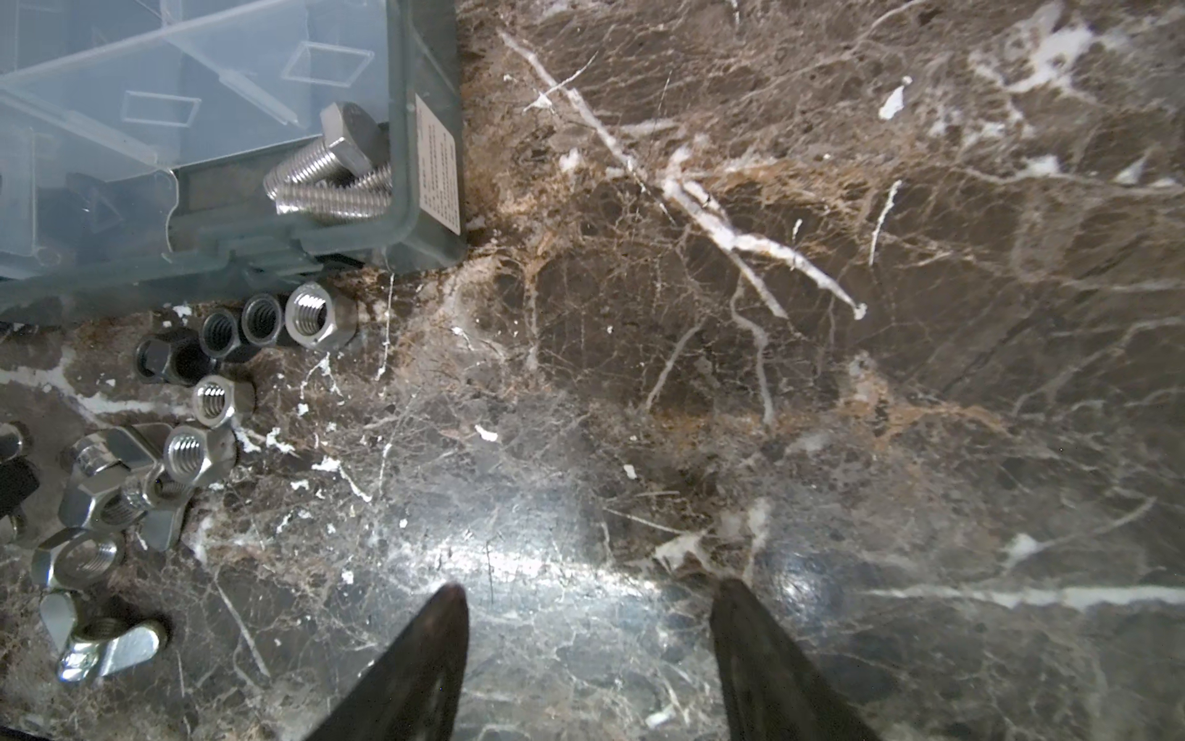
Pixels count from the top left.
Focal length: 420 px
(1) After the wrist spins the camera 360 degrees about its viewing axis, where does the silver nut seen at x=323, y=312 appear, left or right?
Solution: left
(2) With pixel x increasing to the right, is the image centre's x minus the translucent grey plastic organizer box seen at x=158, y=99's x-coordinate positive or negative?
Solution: positive
